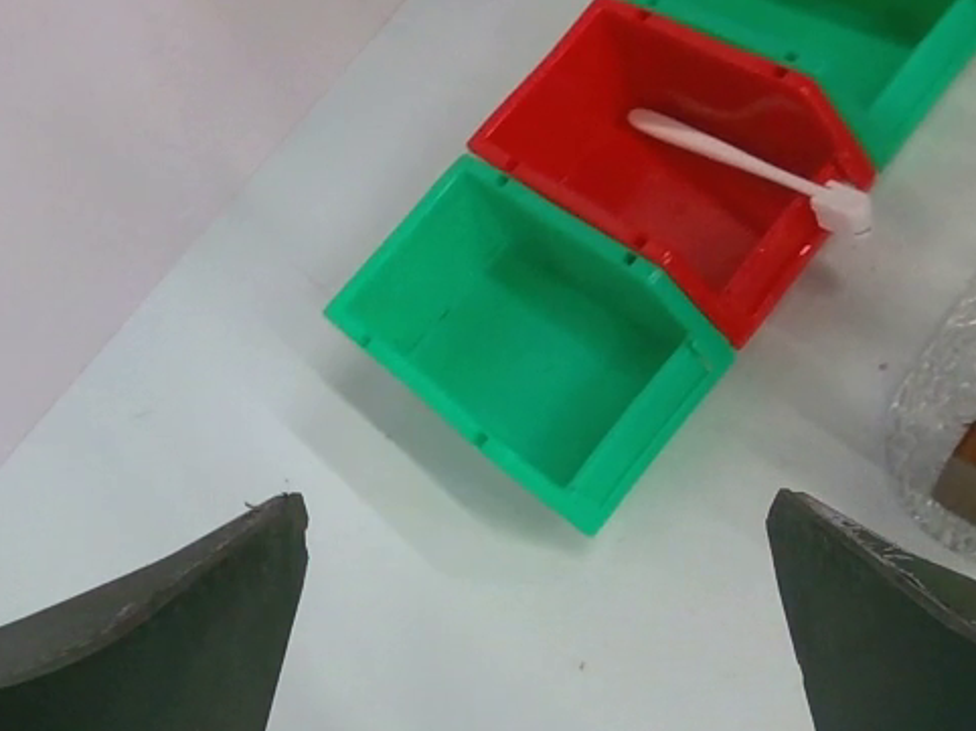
Depth to the toothbrush at [843, 209], please. Answer: 37.7 cm.
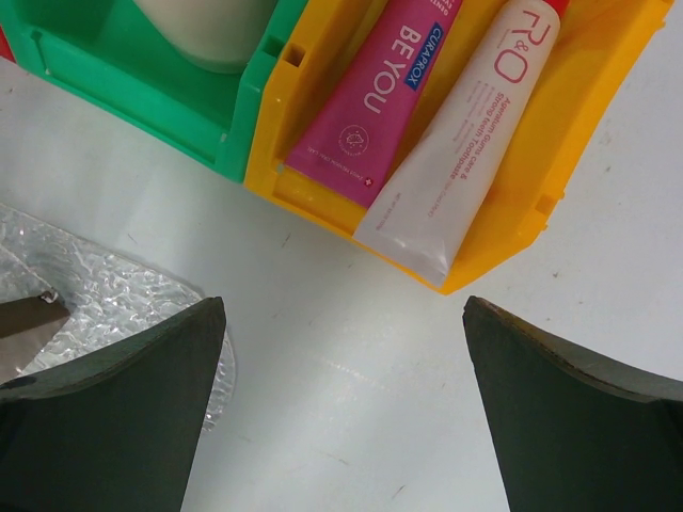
Depth to the magenta toothpaste at [347, 148], please. Answer: 19.0 cm.
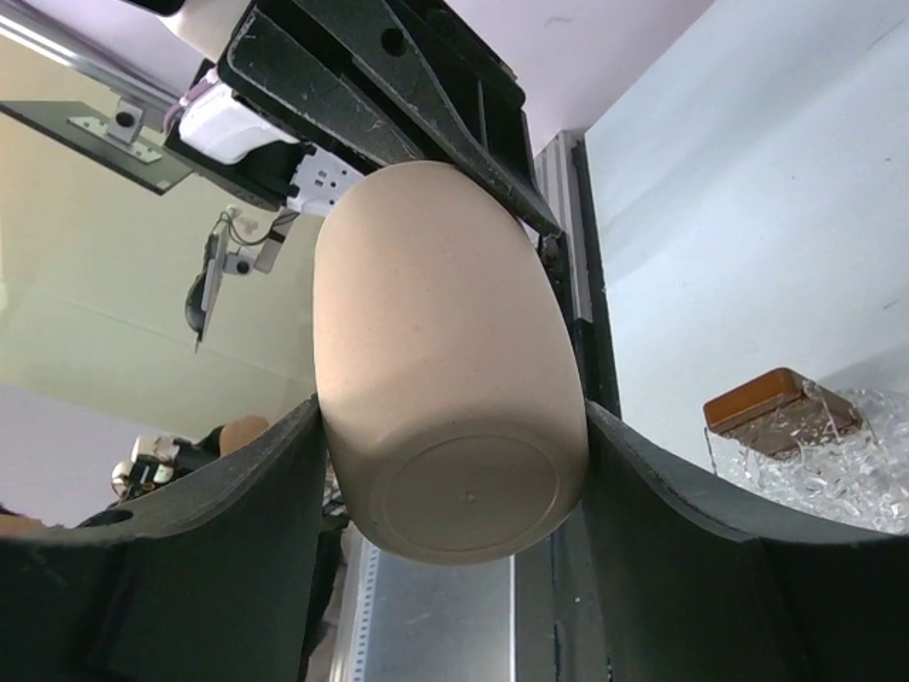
Depth to the beige cup at [449, 384], please. Answer: 10.9 cm.
